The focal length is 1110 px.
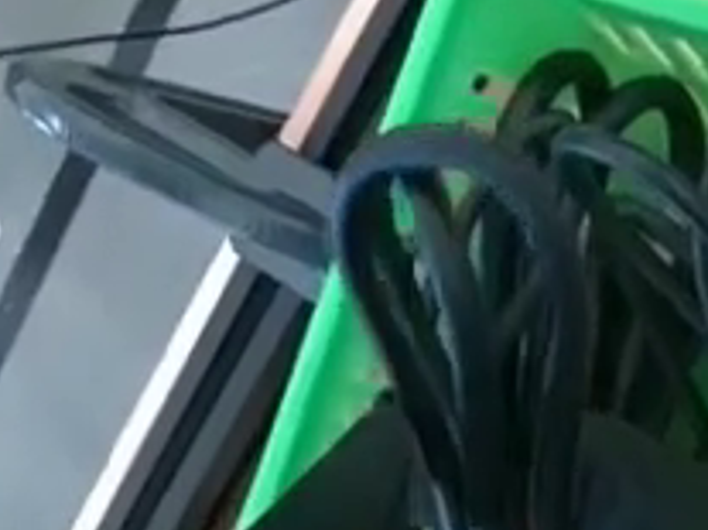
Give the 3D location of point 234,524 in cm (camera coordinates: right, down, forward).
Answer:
(-2.6, 5.8, 24.8)

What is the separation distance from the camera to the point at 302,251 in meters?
0.212

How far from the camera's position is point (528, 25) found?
16.5cm

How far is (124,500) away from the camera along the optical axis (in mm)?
252

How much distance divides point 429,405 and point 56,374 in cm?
157.2

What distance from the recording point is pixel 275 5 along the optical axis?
4.631 feet

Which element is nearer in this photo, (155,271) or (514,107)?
(514,107)

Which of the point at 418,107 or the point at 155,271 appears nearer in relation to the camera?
the point at 418,107

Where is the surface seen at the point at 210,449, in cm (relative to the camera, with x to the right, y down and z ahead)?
(-3.1, 4.0, 24.0)

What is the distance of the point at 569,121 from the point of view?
6.40 inches

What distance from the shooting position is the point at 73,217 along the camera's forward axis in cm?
161.2

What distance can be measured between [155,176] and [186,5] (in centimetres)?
134.0

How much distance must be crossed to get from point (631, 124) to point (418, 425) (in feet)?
0.294

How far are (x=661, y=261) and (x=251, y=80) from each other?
1.298m

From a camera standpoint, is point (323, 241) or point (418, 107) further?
point (323, 241)

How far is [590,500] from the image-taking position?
0.096 metres

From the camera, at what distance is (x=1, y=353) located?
66.54 inches
